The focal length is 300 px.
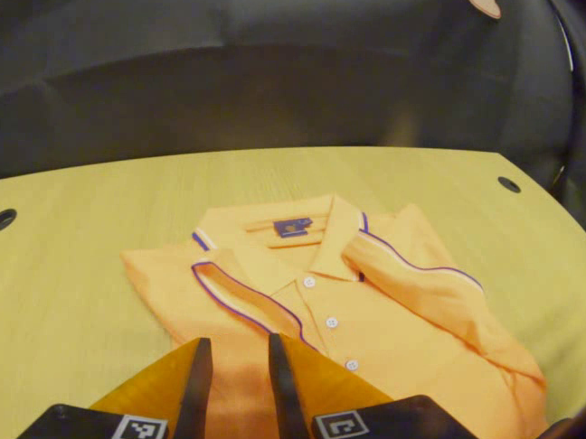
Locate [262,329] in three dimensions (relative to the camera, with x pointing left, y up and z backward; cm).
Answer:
(1.9, -9.2, -19.8)

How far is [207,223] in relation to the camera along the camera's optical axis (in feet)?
0.986

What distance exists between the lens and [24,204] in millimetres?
297

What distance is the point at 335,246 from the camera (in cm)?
27.9

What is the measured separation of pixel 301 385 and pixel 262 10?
49.2 centimetres

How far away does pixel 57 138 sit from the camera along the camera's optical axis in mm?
363

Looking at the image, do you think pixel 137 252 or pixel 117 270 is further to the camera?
pixel 117 270

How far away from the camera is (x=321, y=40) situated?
0.382 metres

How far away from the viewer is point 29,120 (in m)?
0.323

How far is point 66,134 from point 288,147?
0.398 m

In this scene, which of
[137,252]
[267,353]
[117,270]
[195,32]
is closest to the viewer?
[267,353]

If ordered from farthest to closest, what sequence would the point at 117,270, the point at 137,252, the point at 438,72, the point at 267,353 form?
the point at 438,72
the point at 117,270
the point at 137,252
the point at 267,353

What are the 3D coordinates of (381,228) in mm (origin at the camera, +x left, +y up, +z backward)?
(-97, -11, -307)

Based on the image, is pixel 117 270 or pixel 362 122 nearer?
pixel 117 270

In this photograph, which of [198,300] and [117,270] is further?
[117,270]

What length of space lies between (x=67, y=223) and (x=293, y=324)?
305 millimetres

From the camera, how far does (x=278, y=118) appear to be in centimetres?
45.6

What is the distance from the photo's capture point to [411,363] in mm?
191

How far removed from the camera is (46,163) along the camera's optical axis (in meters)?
0.383

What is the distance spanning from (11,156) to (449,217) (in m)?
0.768

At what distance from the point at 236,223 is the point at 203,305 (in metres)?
0.124

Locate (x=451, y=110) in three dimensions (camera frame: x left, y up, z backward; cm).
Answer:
(-36.1, 26.0, -52.4)

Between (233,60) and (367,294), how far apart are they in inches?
15.89
